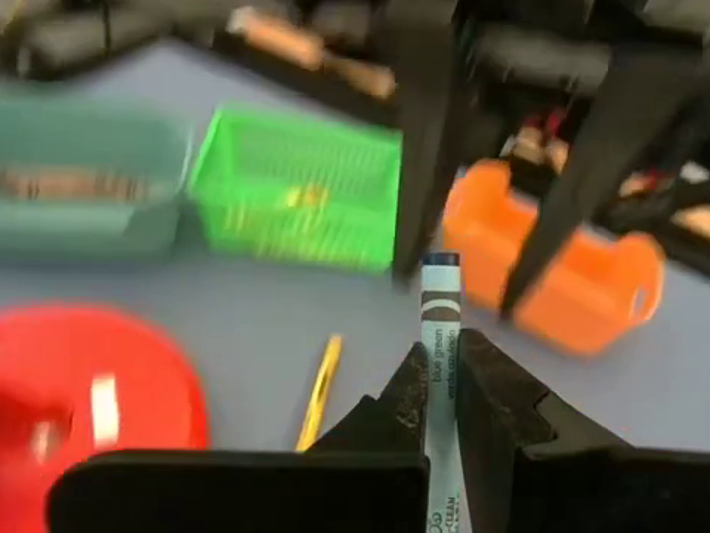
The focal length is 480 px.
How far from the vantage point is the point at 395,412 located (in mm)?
67

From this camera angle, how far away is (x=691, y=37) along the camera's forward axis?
0.12 m

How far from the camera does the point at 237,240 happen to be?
327mm

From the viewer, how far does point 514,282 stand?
0.434ft

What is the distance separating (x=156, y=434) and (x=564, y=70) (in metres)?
0.21

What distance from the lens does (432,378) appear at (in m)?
0.09

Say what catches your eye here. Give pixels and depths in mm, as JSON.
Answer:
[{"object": "blue-grey crayon", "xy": [441, 317], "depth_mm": 102}]

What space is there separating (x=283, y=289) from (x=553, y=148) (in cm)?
36.5

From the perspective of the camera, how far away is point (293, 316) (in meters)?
0.31

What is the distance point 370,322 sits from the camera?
31.7 cm

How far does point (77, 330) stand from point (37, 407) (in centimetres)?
8.3

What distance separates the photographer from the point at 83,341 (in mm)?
236

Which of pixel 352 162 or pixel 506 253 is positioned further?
pixel 352 162

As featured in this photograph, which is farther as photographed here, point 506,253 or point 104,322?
point 506,253

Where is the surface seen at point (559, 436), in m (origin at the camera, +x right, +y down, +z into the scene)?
(0.026, 0.022, 0.060)

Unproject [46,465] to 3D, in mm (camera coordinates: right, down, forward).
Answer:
(-123, 80, 194)

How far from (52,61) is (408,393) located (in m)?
0.49

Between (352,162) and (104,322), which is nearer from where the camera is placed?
(104,322)
